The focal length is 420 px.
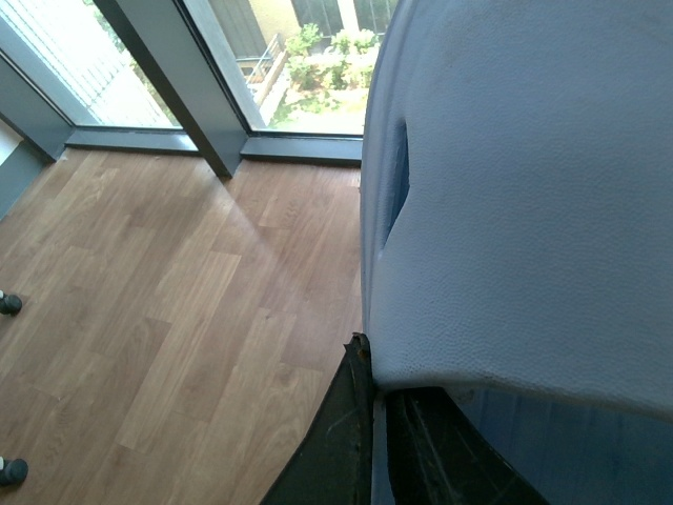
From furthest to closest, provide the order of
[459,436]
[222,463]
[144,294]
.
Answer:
[144,294] → [222,463] → [459,436]

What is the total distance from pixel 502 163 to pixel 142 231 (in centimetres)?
135.0

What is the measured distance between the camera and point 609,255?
0.203ft

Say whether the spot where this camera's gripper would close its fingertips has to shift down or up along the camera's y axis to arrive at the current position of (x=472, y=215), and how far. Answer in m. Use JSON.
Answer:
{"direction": "up", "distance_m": 0.029}

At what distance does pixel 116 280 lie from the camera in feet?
3.867

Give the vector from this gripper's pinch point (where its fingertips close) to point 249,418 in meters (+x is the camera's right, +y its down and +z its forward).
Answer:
(-0.185, 0.305, 0.752)

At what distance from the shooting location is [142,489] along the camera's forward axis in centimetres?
83.4

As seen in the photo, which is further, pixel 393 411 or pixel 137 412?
pixel 137 412

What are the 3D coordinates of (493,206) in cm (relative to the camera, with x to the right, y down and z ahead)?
(2.6, -0.8, 6.9)

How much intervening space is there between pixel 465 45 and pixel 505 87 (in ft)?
0.043

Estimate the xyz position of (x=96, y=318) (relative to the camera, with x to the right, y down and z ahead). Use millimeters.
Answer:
(-643, 161, 1117)

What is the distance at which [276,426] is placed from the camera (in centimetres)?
83.1

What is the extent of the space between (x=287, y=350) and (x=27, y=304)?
853 millimetres

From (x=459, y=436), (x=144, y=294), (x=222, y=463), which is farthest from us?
(x=144, y=294)

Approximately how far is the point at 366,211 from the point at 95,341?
1.168 metres

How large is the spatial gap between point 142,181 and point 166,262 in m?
0.410

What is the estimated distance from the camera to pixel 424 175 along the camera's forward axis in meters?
0.078

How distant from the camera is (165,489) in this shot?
2.693 feet

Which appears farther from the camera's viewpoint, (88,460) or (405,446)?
(88,460)

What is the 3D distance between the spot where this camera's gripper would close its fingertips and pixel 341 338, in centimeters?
81.6

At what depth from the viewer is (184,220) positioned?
125.4 cm

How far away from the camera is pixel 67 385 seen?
3.333ft

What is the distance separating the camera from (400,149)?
91 mm

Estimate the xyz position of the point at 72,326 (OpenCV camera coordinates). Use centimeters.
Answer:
(-71.1, 18.5, 112.0)

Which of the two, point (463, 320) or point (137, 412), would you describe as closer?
point (463, 320)

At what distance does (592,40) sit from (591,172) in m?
0.024

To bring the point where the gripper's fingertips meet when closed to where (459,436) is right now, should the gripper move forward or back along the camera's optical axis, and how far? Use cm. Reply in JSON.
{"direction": "back", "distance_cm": 3.7}
